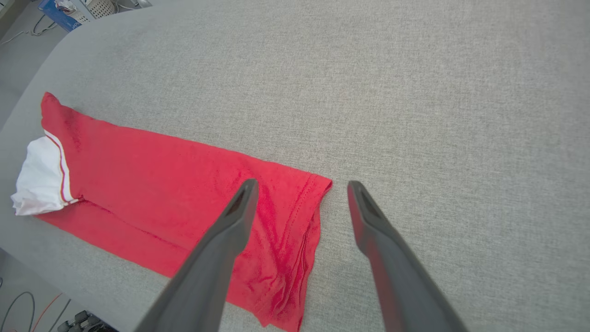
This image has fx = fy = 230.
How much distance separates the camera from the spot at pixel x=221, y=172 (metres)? Estimated at 0.222 metres.
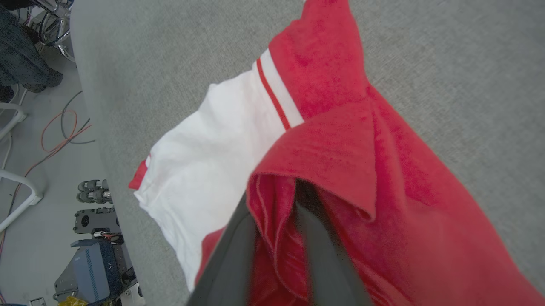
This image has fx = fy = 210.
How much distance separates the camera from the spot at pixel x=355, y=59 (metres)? Estimated at 0.103 metres.
